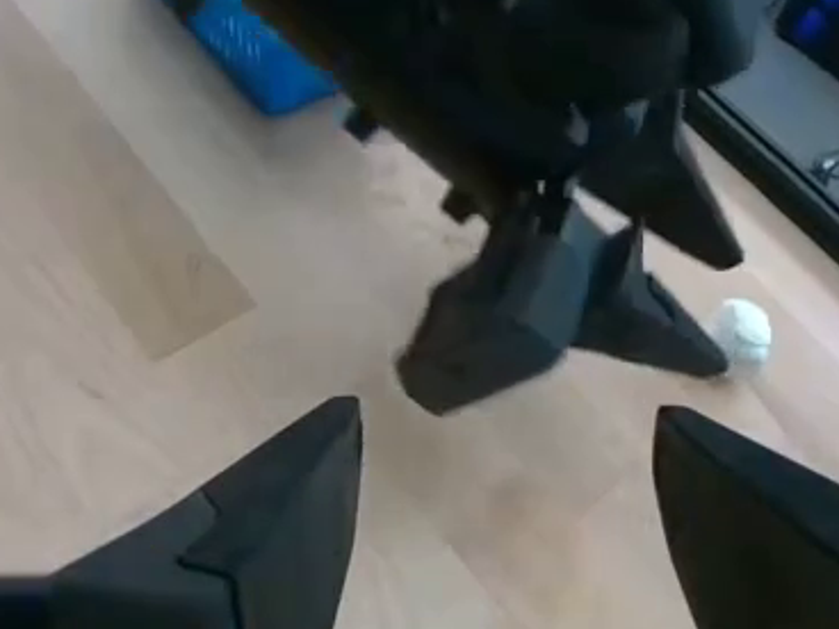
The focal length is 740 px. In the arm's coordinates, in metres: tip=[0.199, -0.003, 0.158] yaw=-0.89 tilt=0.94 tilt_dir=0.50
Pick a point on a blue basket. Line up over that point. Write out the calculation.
Blue basket: pixel (283, 83)
Going straight down, the gripper lands at: (353, 619)
Error right in the picture ~ -0.052 m
Error up in the picture ~ 0.228 m
Picture right, in the arm's axes = (cos(yaw), sin(yaw)) = (cos(-0.89), sin(-0.89)) = (0.629, -0.777)
Picture up, in the arm's axes = (-sin(yaw), cos(yaw)) = (0.777, 0.629)
Move = error right * picture right + error up * picture up = -0.052 * (0.629, -0.777) + 0.228 * (0.777, 0.629) = (0.144, 0.184) m
Target = tip + move = (0.199, -0.003) + (0.144, 0.184) = (0.343, 0.181) m
Distance to move = sqrt(0.144**2 + 0.184**2) = 0.234 m
Already lined up (within 0.02 m)? 0.234 >= 0.02, so no
